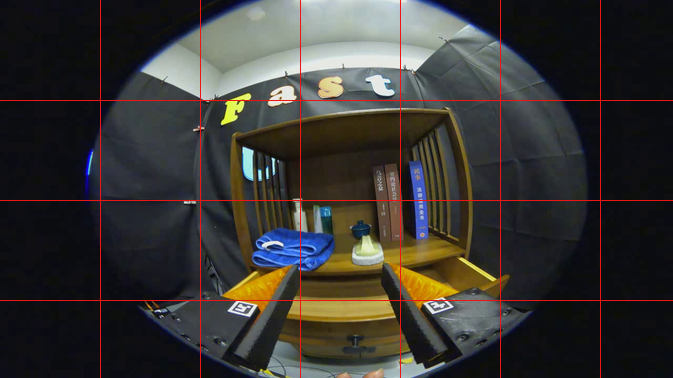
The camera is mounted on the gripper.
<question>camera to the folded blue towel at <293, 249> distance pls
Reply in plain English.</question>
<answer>It's about 15 inches away.</answer>
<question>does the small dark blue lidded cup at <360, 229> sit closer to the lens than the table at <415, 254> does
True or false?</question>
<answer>False</answer>
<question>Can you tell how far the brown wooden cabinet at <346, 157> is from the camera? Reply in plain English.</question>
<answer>Maybe 26 inches.</answer>
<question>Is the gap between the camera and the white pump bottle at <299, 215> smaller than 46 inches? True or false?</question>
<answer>True</answer>
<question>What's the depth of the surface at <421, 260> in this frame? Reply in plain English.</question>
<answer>Its depth is about 13 inches.</answer>
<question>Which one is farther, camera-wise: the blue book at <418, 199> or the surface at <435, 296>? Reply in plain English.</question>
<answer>I think the blue book at <418, 199>.</answer>
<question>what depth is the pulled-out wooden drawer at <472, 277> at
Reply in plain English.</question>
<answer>Roughly 9 inches.</answer>
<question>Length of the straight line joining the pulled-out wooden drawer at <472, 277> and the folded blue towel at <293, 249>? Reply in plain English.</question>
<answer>Roughly 16 inches in a straight line.</answer>
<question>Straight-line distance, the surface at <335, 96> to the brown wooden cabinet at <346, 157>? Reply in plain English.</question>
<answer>Roughly 28 inches in a straight line.</answer>
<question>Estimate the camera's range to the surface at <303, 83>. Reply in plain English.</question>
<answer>Depth: 41 inches.</answer>
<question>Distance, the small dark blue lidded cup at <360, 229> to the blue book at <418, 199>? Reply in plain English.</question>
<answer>I get 8 inches.</answer>
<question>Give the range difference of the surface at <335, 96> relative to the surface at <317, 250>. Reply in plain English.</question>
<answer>by 25 inches</answer>
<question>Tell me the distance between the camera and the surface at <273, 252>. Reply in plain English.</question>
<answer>Roughly 14 inches.</answer>
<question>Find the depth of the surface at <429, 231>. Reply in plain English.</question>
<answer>The surface at <429, 231> sits about 20 inches away.</answer>
